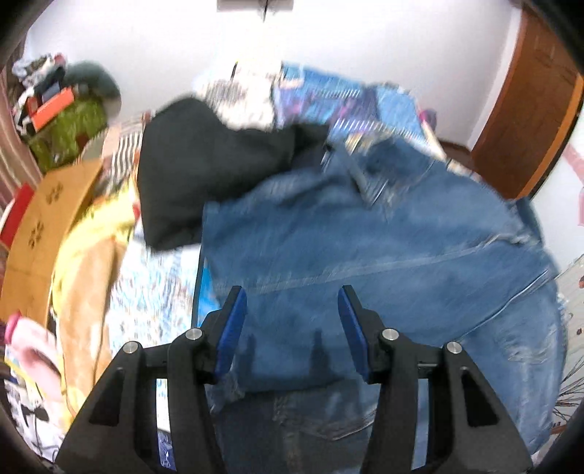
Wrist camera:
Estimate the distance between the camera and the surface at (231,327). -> 3.5 inches.
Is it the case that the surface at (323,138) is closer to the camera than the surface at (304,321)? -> No.
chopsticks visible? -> No.
